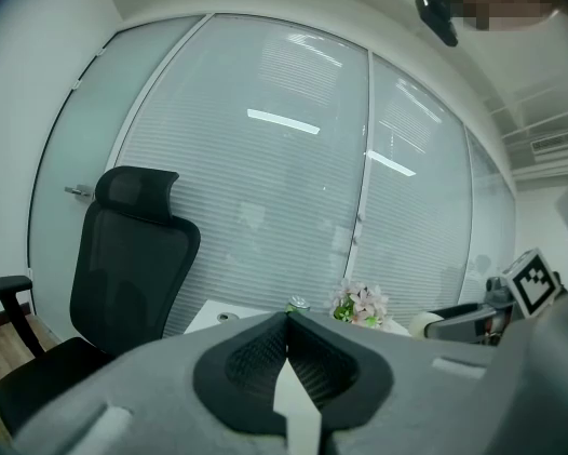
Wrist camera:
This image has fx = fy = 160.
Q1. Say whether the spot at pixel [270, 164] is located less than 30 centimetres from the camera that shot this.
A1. No

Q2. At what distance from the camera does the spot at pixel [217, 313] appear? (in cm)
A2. Roughly 43.4 centimetres

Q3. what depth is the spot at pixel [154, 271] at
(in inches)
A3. Roughly 15.7 inches

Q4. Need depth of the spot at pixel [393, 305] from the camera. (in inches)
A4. Roughly 26.6 inches

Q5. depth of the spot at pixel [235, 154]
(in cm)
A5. Roughly 58.9 centimetres

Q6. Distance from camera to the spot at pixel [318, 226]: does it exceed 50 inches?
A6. No

